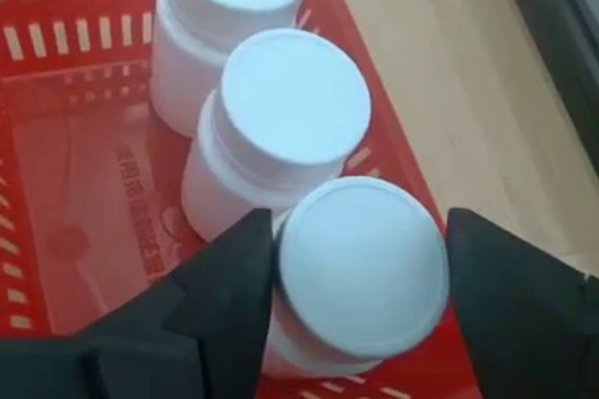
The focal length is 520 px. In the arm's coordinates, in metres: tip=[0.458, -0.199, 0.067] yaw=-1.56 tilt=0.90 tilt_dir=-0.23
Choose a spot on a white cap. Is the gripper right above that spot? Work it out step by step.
White cap: at (364, 262)
Going straight down, the gripper lands at: (355, 248)
Error right in the image ≈ -0.003 m
Error up in the image ≈ -0.007 m
Image right, in the arm's axes = (cos(yaw), sin(yaw)) = (cos(-1.56), sin(-1.56)) = (0.011, -1.000)
Image up, in the arm's axes = (-sin(yaw), cos(yaw)) = (1.000, 0.011)
Move = error right × image right + error up × image up = -0.003 × (0.011, -1.000) + (-0.007) × (1.000, 0.011) = (-0.007, 0.003) m
New position = tip + move = (0.458, -0.199) + (-0.007, 0.003) = (0.451, -0.196) m
Distance to move = √((-0.007)² + 0.003²) = 0.008 m
Lined up (within 0.02 m)? 0.008 < 0.02, so yes
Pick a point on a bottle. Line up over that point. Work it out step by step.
Bottle: at (284, 112)
Going straight down, the gripper lands at: (355, 248)
Error right in the image ≈ -0.017 m
Error up in the image ≈ 0.029 m
Image right, in the arm's axes = (cos(yaw), sin(yaw)) = (cos(-1.56), sin(-1.56)) = (0.011, -1.000)
Image up, in the arm's axes = (-sin(yaw), cos(yaw)) = (1.000, 0.011)
Move = error right × image right + error up × image up = -0.017 × (0.011, -1.000) + 0.029 × (1.000, 0.011) = (0.029, 0.017) m
New position = tip + move = (0.458, -0.199) + (0.029, 0.017) = (0.487, -0.182) m
Distance to move = √(0.029² + 0.017²) = 0.034 m
Already lined up (within 0.02 m)? 0.034 ≥ 0.02, so no
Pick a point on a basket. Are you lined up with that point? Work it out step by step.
Basket: at (41, 154)
Going straight down, the gripper lands at: (355, 248)
Error right in the image ≈ -0.080 m
Error up in the image ≈ 0.045 m
Image right, in the arm's axes = (cos(yaw), sin(yaw)) = (cos(-1.56), sin(-1.56)) = (0.011, -1.000)
Image up, in the arm's axes = (-sin(yaw), cos(yaw)) = (1.000, 0.011)
Move = error right × image right + error up × image up = -0.080 × (0.011, -1.000) + 0.045 × (1.000, 0.011) = (0.044, 0.080) m
New position = tip + move = (0.458, -0.199) + (0.044, 0.080) = (0.502, -0.119) m
Distance to move = √(0.044² + 0.080²) = 0.091 m
Lined up (within 0.02 m)? 0.091 ≥ 0.02, so no
